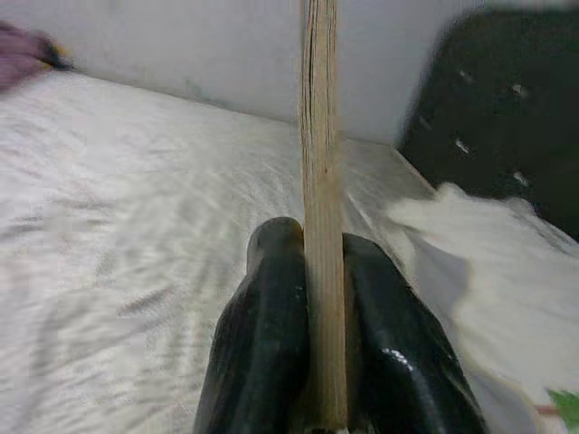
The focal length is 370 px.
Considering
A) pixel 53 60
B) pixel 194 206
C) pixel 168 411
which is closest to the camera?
pixel 168 411

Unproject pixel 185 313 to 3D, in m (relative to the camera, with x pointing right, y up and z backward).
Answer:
(-0.137, -0.129, -0.479)

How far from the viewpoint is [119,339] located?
0.42m

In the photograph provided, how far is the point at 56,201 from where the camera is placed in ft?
2.04

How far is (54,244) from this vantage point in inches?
20.83

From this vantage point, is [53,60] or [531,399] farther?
[53,60]

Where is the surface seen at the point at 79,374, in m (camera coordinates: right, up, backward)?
(-0.216, -0.164, -0.374)

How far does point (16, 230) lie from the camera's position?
53.7 cm

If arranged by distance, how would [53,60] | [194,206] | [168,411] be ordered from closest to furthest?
[168,411] → [194,206] → [53,60]

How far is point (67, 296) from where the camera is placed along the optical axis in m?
0.45

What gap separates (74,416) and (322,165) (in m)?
0.39

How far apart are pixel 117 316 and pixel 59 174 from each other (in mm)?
393

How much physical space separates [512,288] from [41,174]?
0.80 meters

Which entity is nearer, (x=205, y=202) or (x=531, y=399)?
(x=531, y=399)

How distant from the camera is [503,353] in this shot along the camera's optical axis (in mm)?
420

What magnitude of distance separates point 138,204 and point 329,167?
2.179ft

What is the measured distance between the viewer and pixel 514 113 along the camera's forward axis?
89.5 cm

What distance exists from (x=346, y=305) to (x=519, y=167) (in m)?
0.95

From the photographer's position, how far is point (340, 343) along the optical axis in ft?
0.22

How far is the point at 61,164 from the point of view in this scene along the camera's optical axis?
733 mm

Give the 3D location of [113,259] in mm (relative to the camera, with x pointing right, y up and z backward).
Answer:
(-257, -66, -530)

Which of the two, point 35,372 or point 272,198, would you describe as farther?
point 272,198

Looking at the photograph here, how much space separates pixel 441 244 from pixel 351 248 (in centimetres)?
57.2
